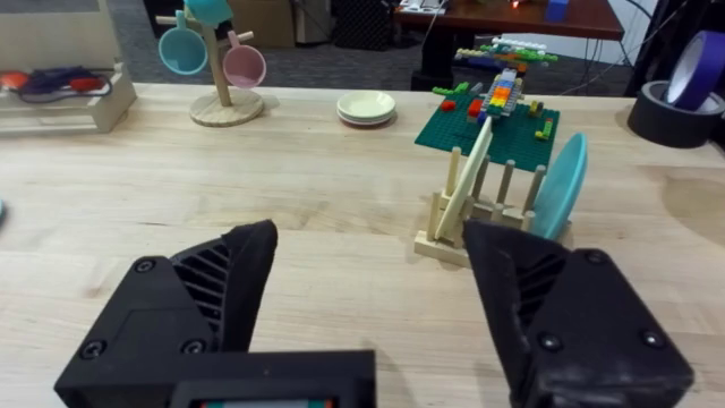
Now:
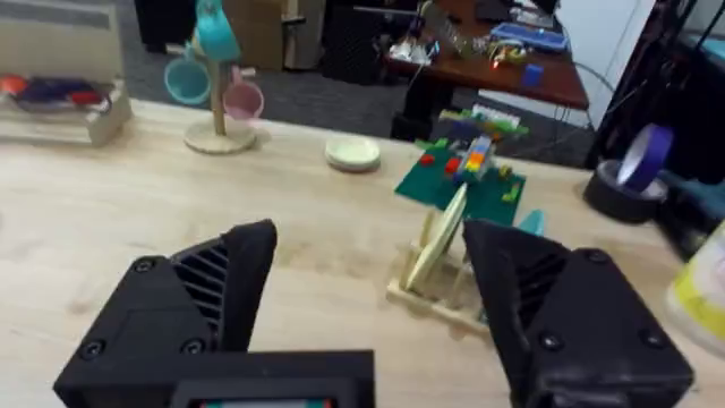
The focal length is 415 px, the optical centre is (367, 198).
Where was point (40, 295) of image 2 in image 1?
[55, 282]
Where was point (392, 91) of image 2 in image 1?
[409, 52]
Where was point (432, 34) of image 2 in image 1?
out of view
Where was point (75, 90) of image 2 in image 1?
[74, 77]
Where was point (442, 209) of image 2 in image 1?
[466, 155]
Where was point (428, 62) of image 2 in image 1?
[442, 11]
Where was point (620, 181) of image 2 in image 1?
[670, 101]
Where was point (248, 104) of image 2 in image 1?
[251, 71]
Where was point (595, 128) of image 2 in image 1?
[632, 63]
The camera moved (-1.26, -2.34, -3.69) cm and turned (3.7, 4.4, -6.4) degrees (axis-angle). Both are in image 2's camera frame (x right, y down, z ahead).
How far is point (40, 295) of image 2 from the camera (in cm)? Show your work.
Same point in image 1: (55, 282)
Lens distortion: small
Corrected for the turn = (55, 282) rotated by (-3.7, -4.4, 6.4) degrees = (-13, 277)
Parallax in x = -13 - 40 = -53 px
Pixels from centre = -13 - 367 = -380 px
Depth = (focal length · move right - pixels from centre · move ahead) / parallax = (415 · (-1.26) - (-380) · (-3.69)) / (-53) = (-522.9 - 1402.2) / (-53) = -1925.1 / (-53) = 36.3 cm
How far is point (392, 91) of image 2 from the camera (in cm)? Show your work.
Same point in image 1: (409, 52)
Lens distortion: small
Corrected for the turn = (409, 52) rotated by (-3.7, -4.4, 6.4) degrees = (391, 86)
Parallax in y = 86 - 91 = -5 px, too small to triangulate
Estimated depth ≈ 319.8 cm
